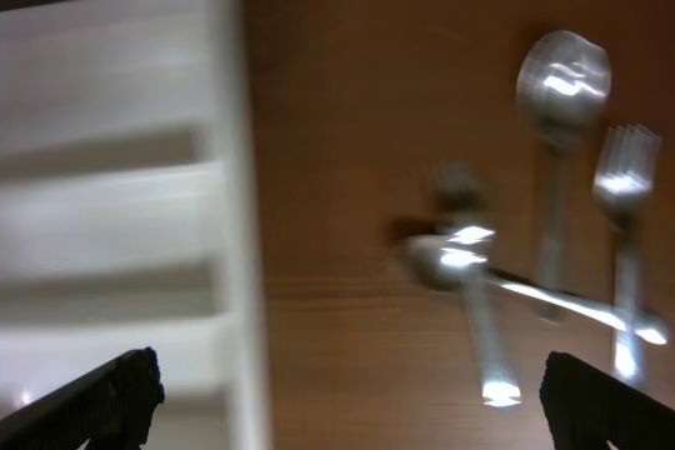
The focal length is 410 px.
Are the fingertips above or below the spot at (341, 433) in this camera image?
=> above
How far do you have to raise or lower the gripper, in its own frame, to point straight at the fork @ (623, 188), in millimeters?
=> 23 down
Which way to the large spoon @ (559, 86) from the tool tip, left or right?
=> right
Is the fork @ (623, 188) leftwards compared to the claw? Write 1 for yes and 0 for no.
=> 0
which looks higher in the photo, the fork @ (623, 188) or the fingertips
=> the fork @ (623, 188)
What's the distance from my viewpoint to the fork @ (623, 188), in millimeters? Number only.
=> 280
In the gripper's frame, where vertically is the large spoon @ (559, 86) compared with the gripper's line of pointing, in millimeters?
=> 41 up
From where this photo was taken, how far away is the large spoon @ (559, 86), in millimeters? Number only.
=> 282
